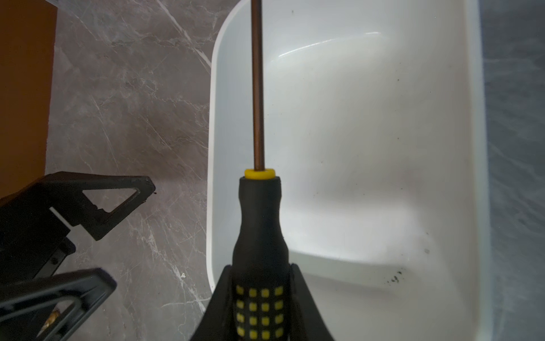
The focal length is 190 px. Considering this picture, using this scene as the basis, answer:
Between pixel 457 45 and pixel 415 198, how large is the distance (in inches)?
3.92

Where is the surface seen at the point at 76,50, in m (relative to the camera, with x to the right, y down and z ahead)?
(-0.382, -0.217, 0.381)

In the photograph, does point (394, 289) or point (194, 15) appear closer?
point (394, 289)

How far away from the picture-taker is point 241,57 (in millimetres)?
176

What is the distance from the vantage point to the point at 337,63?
18.0 cm

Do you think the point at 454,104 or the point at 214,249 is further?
the point at 214,249

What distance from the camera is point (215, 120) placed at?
0.16 meters

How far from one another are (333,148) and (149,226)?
0.874ft

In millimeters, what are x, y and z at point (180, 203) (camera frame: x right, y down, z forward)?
(-116, 46, 254)

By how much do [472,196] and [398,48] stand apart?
118 mm

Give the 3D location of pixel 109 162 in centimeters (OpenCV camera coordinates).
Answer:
(-26.5, -0.6, 31.9)

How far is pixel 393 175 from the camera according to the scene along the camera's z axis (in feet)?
0.52

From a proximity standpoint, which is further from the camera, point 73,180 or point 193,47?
point 193,47

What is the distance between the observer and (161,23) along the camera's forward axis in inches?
11.30

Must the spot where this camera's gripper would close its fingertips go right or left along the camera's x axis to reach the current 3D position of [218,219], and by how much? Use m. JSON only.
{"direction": "left", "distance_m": 0.039}

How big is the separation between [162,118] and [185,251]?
17.6 centimetres

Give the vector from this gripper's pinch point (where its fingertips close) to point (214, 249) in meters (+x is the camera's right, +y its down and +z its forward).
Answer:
(-0.042, 0.013, 0.061)

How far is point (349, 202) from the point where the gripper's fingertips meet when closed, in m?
0.11

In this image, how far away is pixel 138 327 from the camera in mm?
270

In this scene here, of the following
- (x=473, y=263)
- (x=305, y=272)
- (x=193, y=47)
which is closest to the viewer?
(x=473, y=263)

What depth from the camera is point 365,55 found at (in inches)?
6.69

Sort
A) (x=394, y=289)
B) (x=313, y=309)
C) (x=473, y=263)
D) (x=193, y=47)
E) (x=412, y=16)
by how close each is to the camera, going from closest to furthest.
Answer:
1. (x=313, y=309)
2. (x=473, y=263)
3. (x=412, y=16)
4. (x=394, y=289)
5. (x=193, y=47)

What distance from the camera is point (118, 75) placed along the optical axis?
0.32 m

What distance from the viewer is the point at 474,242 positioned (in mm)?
92

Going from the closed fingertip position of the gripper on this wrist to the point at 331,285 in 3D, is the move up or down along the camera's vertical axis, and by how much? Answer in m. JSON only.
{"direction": "down", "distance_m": 0.051}

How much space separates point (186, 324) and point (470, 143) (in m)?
0.31

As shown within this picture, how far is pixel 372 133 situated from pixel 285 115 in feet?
0.27
